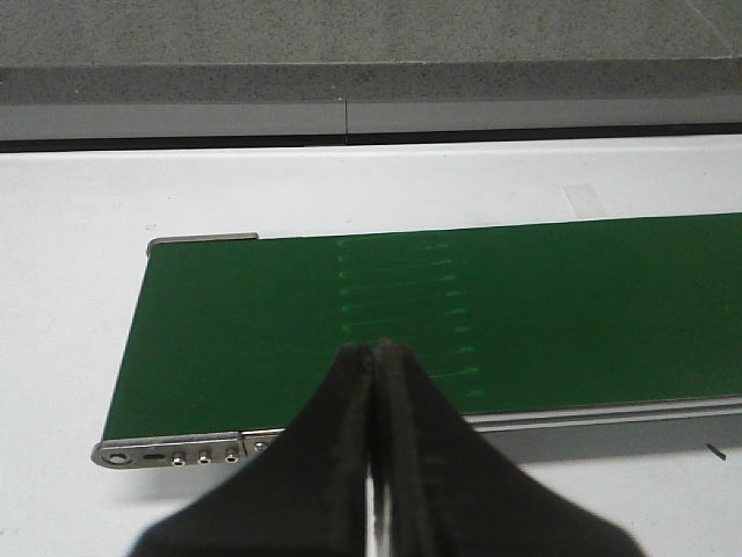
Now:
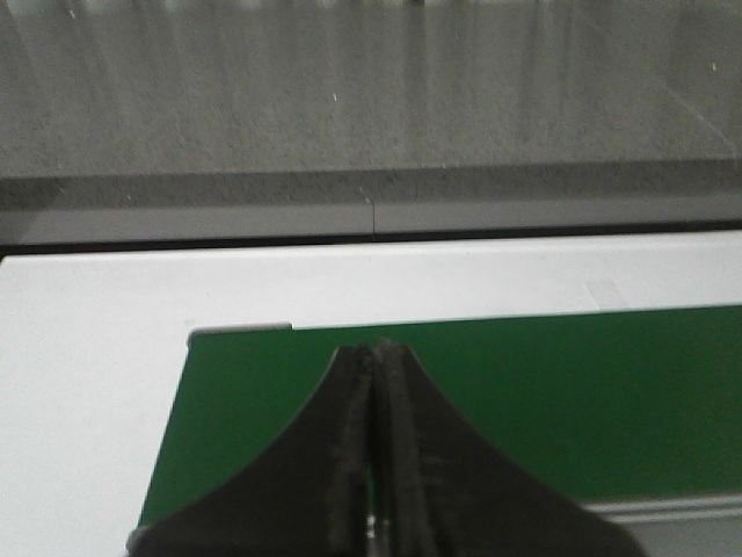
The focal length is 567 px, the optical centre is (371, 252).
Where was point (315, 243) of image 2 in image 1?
[285, 145]
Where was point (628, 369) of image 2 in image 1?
[605, 280]
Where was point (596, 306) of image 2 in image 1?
[574, 214]
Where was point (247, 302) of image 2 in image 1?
[213, 208]
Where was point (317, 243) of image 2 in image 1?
[286, 145]
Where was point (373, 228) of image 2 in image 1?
[346, 128]
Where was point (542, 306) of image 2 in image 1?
[519, 214]
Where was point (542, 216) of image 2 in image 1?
[524, 118]
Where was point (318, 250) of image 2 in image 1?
[287, 153]
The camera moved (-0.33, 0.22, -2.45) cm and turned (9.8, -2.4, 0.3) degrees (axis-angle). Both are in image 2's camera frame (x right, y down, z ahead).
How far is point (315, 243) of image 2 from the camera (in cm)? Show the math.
Match in image 1: (285, 145)
Lens distortion: small
Corrected for the turn = (285, 145) rotated by (-9.8, 2.4, -0.3) degrees = (310, 244)
Parallax in x = 310 - 315 = -5 px, too small to triangulate
Depth by eye ≈ 64.4 cm
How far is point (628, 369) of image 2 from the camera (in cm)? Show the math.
Match in image 1: (605, 280)
Lens distortion: small
Corrected for the turn = (605, 280) rotated by (-9.8, 2.4, -0.3) degrees = (640, 379)
Parallax in x = 640 - 628 = 12 px
Pixels from centre = 640 - 371 = 269 px
Depth = (focal length · move right - pixels from centre · move ahead) / parallax = (567 · (-0.33) - 269 · (-2.45)) / 12 = (-187.11 - (-659.05)) / 12 = 471.94 / 12 = 39.3 cm
